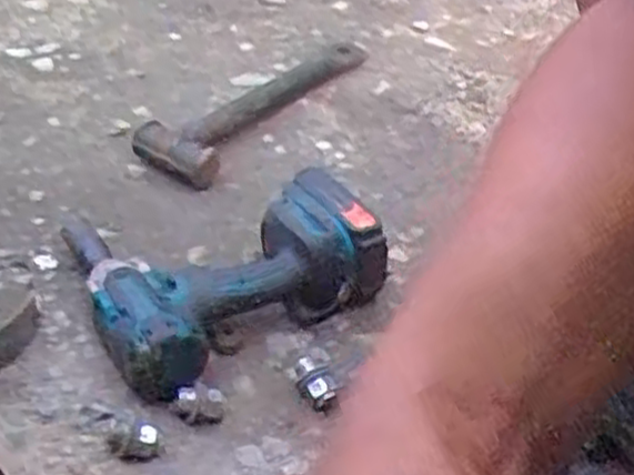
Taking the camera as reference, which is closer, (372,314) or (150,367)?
(150,367)

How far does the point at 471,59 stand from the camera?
114.2 centimetres

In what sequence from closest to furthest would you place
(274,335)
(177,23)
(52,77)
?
(274,335)
(52,77)
(177,23)

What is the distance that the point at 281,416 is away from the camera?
0.642 m

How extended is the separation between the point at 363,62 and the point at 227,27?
0.190 meters

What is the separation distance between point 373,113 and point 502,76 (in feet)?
0.742

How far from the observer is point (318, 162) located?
2.952ft

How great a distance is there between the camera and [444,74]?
1089 mm

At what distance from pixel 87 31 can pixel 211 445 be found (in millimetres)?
666

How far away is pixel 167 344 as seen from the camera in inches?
25.39

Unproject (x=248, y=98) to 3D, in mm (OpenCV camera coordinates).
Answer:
(-76, -153, 964)

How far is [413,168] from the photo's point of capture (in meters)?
0.916

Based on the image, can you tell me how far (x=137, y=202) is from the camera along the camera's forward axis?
2.787 feet

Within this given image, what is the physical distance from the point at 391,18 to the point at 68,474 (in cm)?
77.4

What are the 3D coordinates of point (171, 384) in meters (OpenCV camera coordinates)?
(-0.109, 0.111, 0.658)

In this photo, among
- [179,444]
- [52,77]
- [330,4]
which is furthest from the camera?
[330,4]

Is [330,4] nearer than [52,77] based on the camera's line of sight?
No

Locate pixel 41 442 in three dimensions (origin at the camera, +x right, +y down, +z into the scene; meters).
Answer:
(-0.189, 0.141, 0.599)

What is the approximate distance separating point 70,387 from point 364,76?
569 mm

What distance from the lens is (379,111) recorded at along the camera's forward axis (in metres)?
1.018

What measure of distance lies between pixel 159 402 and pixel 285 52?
0.572 meters

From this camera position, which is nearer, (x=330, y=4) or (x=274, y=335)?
(x=274, y=335)

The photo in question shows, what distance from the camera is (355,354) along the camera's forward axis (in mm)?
706
